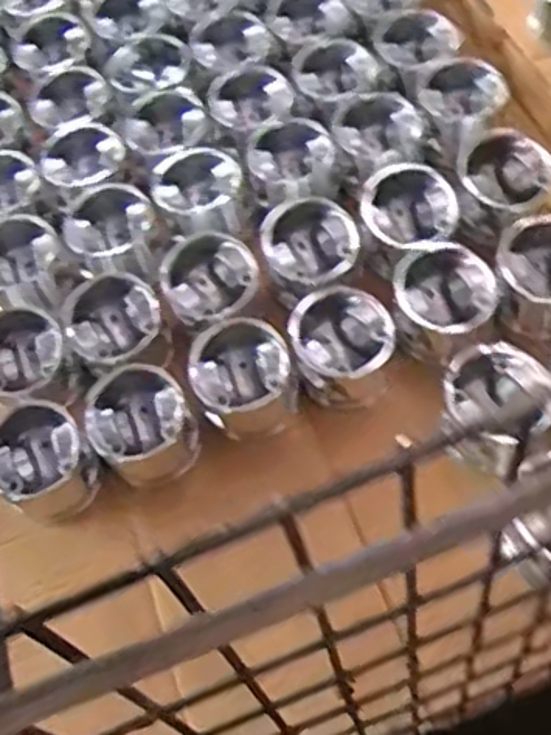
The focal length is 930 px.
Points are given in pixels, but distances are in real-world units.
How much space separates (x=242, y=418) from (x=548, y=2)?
3.521 ft

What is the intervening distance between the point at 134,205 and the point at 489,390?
400 mm

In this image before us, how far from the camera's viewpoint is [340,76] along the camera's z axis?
1.046 m

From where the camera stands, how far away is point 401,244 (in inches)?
35.20

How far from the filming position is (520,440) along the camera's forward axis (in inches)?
32.31

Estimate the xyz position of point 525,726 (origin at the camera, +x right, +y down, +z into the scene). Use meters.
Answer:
(0.267, 0.383, 1.020)

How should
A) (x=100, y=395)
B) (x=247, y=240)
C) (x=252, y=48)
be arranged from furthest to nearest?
(x=252, y=48) > (x=247, y=240) > (x=100, y=395)

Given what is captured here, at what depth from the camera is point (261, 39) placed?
3.566ft

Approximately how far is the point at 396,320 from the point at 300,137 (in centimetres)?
26.5

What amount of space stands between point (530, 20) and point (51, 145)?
3.163 feet

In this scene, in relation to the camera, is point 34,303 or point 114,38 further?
point 114,38

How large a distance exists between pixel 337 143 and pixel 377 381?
0.260 meters

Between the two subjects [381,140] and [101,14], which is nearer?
[381,140]

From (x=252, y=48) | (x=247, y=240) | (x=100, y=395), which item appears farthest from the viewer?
(x=252, y=48)

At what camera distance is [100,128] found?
1.008 metres

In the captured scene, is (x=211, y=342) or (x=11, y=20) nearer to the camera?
(x=211, y=342)

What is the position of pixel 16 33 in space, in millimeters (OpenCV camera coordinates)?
(-314, -405, 1110)

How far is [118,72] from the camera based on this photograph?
3.570ft

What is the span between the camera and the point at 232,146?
3.421 ft

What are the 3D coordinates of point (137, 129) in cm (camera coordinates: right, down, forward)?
(-15.4, -26.5, 102.7)

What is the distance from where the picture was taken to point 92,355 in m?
0.878

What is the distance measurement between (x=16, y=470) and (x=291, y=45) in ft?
1.948

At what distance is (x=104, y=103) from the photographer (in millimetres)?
1059
